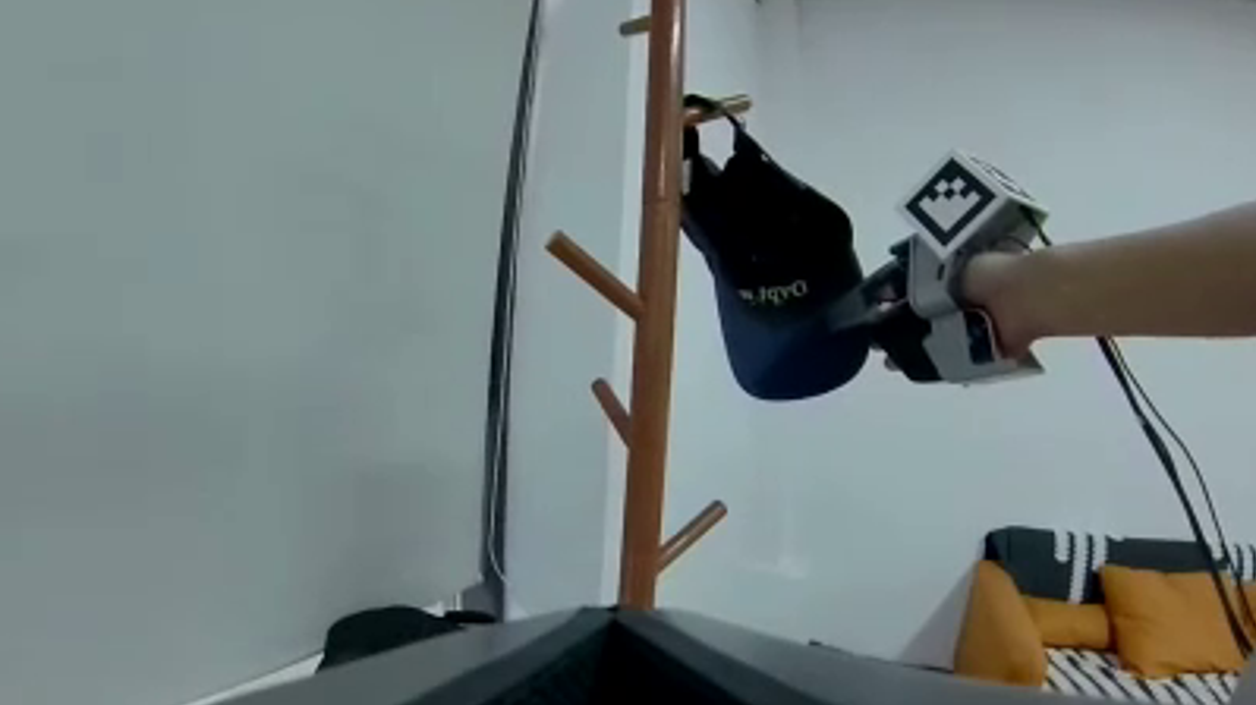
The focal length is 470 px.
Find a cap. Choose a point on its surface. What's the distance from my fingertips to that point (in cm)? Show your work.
Where the fingertips would meet: pixel (637, 601), depth ≈ 11.0 cm
Cap: pixel (772, 240), depth ≈ 41.2 cm
Forward = object depth - fingertip depth = 41.2 - 11.0 = 30.2 cm
Right of the fingertips ≈ 14.6 cm
Down from the fingertips ≈ -18.5 cm
Total distance = √(forward² + right² + down²) = √(30.2² + 14.6² + (-18.5)²) = 38.3 cm
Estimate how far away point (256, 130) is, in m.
0.47
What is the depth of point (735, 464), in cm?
143.8
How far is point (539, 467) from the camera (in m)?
0.90
